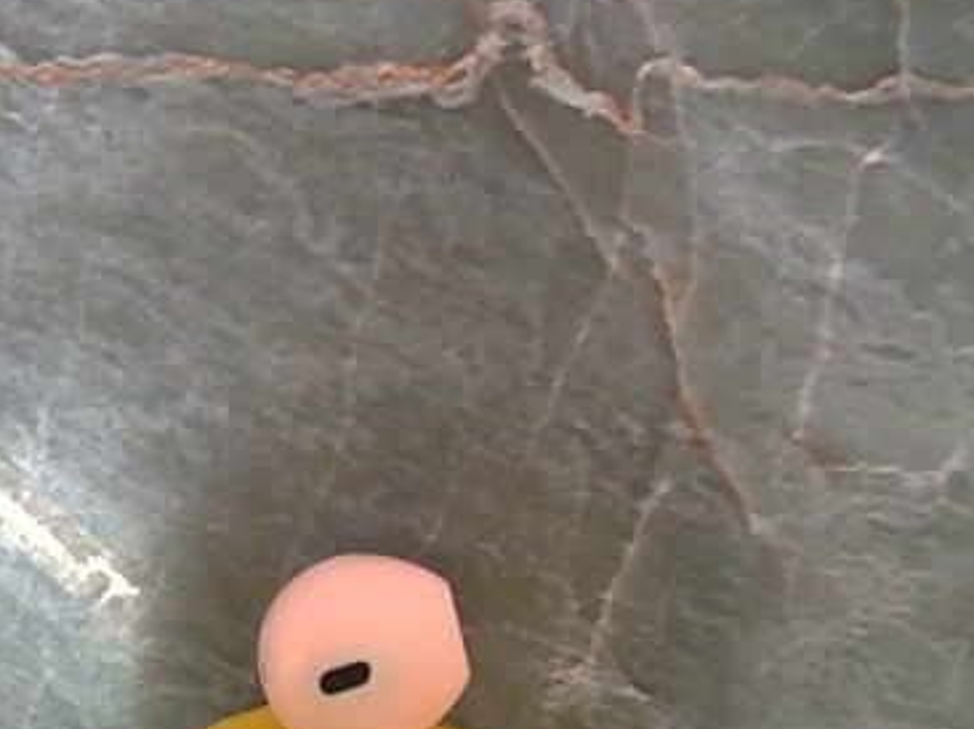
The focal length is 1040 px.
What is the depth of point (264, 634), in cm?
8.3
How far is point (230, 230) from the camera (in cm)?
8.4
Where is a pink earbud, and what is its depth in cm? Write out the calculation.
Pixel: (363, 650)
Edge pixels: (261, 680), (458, 633)
Apparent span = sqrt((458 - 261)^2 + (680 - 633)^2) = 203 px
True span ≈ 1.6 cm
Distance from the camera = focal length * true span / apparent span = 1040 * 1.6 / 203 = 8.2 cm
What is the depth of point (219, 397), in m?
0.087
